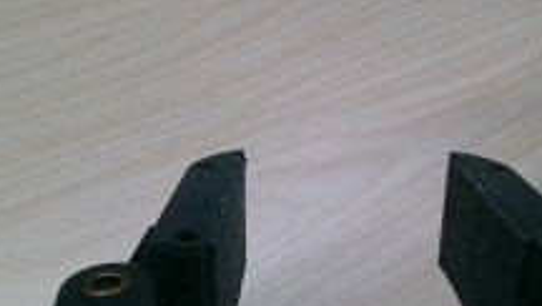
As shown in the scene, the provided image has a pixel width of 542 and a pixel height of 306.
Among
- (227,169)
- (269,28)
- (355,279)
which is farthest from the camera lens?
(269,28)

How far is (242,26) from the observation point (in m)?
0.307

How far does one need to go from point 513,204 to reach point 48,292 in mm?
176

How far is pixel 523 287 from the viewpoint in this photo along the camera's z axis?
0.253ft

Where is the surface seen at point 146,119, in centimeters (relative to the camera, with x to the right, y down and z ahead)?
(-5.7, -1.5, 26.1)

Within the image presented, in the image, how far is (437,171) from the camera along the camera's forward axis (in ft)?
0.817

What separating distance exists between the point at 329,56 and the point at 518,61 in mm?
107

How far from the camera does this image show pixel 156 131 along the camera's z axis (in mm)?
257

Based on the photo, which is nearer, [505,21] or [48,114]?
[48,114]

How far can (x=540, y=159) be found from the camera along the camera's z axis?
255 mm

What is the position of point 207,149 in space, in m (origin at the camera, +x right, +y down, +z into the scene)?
(-0.028, -0.001, 0.251)

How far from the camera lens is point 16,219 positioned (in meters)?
0.225

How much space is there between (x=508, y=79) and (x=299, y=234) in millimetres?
153

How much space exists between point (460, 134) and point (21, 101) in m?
0.210

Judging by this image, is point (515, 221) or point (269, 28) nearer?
point (515, 221)

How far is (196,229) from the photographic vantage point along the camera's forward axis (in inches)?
3.28

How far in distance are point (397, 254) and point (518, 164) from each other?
0.083 meters

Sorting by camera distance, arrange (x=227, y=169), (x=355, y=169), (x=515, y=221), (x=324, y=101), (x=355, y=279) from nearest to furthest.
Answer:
(x=515, y=221) < (x=227, y=169) < (x=355, y=279) < (x=355, y=169) < (x=324, y=101)

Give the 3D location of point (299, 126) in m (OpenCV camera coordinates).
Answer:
(0.014, -0.012, 0.262)

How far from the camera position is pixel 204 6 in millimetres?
317

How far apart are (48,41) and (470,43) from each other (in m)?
0.227

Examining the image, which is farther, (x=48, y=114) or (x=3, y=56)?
(x=3, y=56)

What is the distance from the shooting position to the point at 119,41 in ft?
0.967
